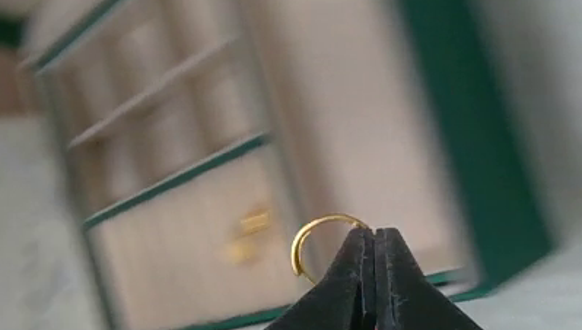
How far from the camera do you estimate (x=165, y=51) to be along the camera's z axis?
298 millimetres

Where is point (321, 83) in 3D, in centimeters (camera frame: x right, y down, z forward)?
(1.2, -3.1, 24.3)

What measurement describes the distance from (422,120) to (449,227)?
0.034 m

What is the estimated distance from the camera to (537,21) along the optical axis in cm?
22.2

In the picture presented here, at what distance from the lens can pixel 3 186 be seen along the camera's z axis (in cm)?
54.8

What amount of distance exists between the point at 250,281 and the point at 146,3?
0.438 ft

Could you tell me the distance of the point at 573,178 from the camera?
8.61 inches

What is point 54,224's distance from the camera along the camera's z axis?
1.629 feet

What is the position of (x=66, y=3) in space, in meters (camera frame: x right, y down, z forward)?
(-0.108, -0.078, 0.327)

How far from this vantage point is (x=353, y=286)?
10.4 cm

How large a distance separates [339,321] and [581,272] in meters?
0.167

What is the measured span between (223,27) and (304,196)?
8.4 centimetres

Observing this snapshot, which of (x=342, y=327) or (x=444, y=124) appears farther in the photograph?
(x=444, y=124)

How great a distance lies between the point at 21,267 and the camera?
0.546 meters

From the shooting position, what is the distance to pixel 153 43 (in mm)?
310

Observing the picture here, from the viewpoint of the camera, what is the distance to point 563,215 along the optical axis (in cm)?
22.3

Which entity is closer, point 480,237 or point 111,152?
point 480,237

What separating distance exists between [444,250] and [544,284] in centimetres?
5.4

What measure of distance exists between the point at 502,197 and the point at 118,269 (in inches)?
8.12

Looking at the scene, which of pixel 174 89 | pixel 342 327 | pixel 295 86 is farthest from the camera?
pixel 174 89

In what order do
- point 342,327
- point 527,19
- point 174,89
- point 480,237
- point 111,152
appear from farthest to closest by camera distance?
point 111,152
point 174,89
point 527,19
point 480,237
point 342,327

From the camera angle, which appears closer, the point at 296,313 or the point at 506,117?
the point at 296,313

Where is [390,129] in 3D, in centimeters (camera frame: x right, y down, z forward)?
(3.6, -1.3, 22.4)
